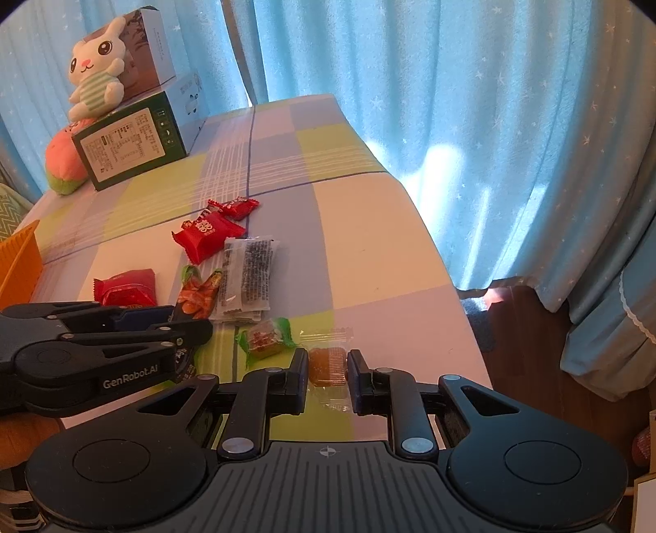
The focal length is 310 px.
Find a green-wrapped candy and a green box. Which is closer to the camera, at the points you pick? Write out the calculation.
Green-wrapped candy: at (264, 338), depth ≈ 20.7 cm
Green box: at (128, 146), depth ≈ 40.5 cm
Depths: 20.7 < 40.5
Closer to the camera: green-wrapped candy
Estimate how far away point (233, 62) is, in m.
0.540
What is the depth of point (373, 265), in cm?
25.8
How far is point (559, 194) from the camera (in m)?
0.729
